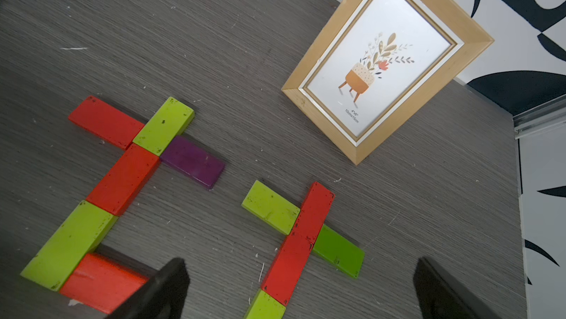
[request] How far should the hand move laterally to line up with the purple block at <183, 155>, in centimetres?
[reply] Should be 13.0 cm to the left.
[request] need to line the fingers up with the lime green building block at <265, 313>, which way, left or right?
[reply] I'm going with left.
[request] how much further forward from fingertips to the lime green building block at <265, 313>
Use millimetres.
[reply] The lime green building block at <265, 313>: 65 mm.
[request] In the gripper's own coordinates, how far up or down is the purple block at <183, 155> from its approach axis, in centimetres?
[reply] The gripper's vertical error to the purple block at <183, 155>, expressed in its own frame, is 4.2 cm down.
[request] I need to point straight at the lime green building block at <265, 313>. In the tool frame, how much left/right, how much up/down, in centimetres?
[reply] Go 3.8 cm to the left and 15.0 cm down.
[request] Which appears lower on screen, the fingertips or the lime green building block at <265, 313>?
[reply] In the 2D image, the lime green building block at <265, 313> appears lower than the fingertips.
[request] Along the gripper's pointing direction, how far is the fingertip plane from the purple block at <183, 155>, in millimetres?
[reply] Roughly 148 mm ahead of the tips.
